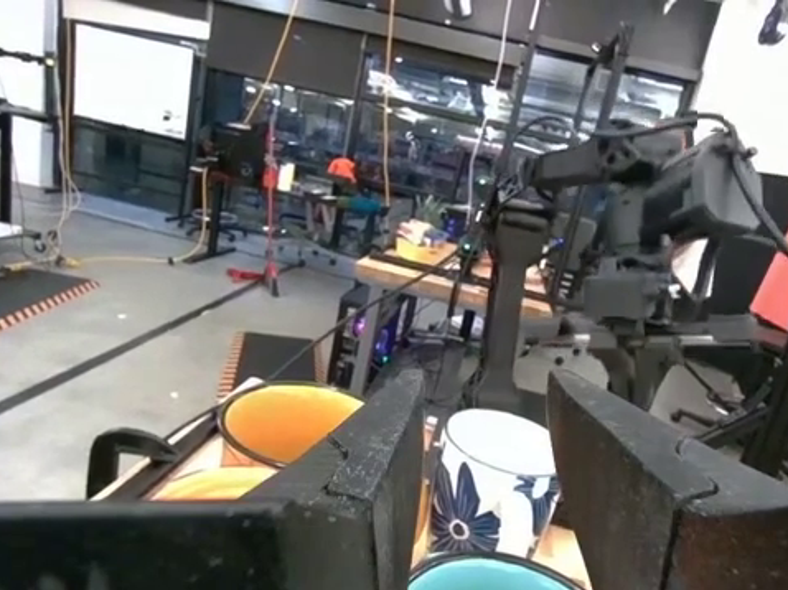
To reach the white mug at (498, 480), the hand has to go right.
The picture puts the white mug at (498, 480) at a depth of 322 mm.
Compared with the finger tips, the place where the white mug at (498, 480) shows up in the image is lower.
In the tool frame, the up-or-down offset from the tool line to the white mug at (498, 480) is 156 mm down.
